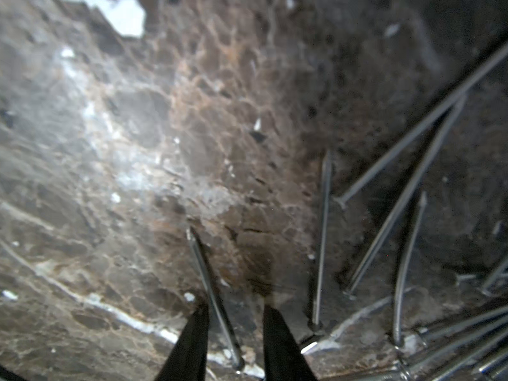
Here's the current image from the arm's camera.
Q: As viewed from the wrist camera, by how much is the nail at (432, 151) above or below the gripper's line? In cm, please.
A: up: 6.8 centimeters
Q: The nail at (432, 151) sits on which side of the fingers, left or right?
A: right
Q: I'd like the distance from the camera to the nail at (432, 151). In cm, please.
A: 7.0 centimeters
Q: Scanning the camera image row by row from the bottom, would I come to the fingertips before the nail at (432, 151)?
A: yes
